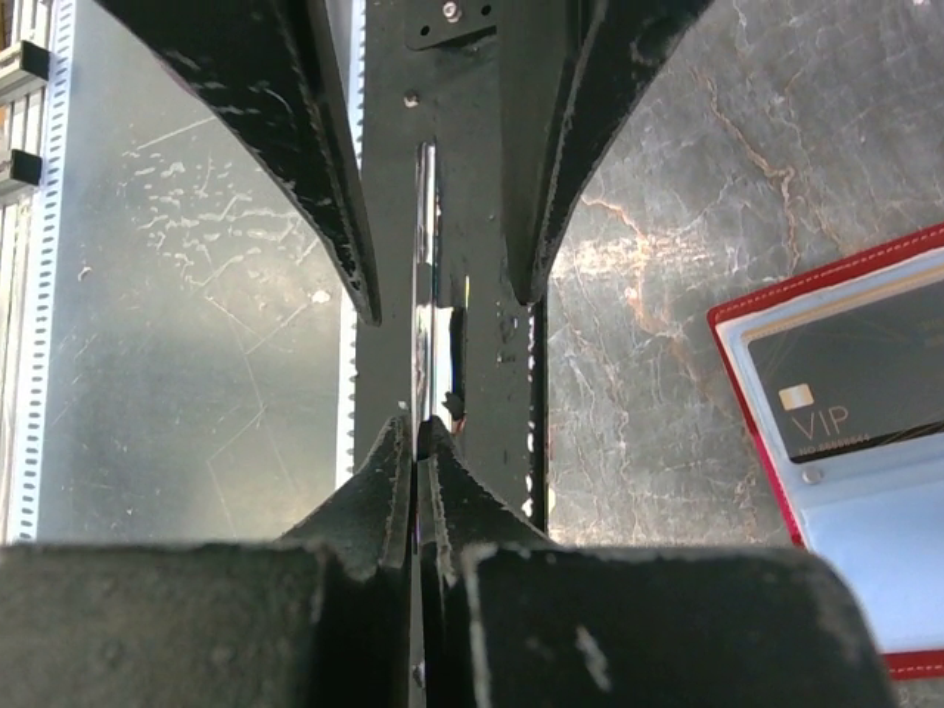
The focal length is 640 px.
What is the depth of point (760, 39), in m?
0.288
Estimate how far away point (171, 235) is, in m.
0.494
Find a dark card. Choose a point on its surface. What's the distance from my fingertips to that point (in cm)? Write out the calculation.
Where the fingertips would meet: at (416, 428), depth ≈ 15.0 cm
Dark card: at (910, 368), depth ≈ 24.0 cm
Forward = object depth − fingertip depth = 24.0 − 15.0 = 9.0 cm
Right of the fingertips ≈ 18.7 cm
Down from the fingertips ≈ -1.2 cm
Straight-line distance = √(forward² + right² + down²) = √(9.0² + 18.7² + (-1.2)²) = 20.8 cm
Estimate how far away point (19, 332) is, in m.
0.607
